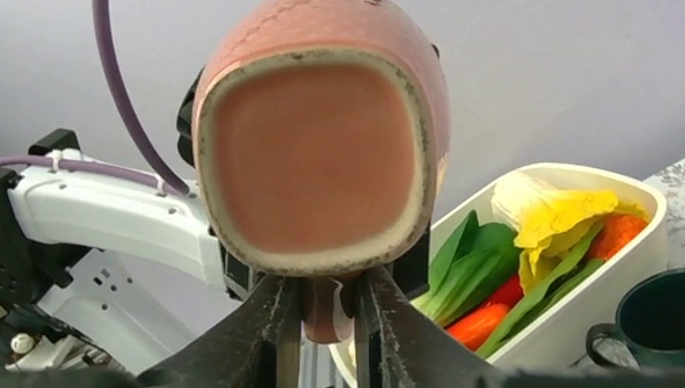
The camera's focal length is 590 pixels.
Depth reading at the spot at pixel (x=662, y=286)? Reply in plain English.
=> The depth is 0.463 metres.
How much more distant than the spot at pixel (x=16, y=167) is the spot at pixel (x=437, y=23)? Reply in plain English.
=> I'd say 0.274 metres.
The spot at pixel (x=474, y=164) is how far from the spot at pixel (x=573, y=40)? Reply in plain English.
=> Estimated: 0.197 metres.
